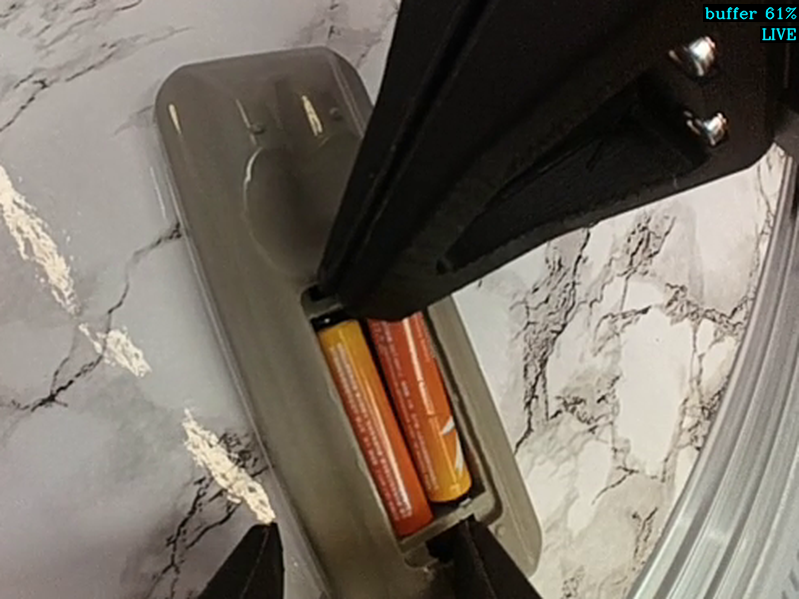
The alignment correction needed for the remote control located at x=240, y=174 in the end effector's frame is 2.4 centimetres left and 6.1 centimetres up.
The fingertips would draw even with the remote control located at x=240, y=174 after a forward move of 3.5 centimetres.
